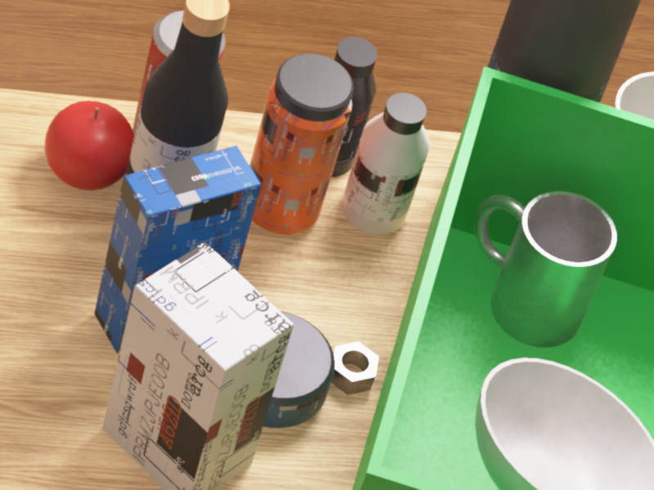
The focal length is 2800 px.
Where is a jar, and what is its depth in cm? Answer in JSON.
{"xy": [300, 141], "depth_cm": 201.6}
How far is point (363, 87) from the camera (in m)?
2.08
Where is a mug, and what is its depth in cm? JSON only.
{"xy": [547, 265], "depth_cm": 201.0}
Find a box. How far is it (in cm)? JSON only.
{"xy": [174, 224], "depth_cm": 190.8}
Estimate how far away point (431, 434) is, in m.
2.01
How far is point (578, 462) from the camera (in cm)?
191.9
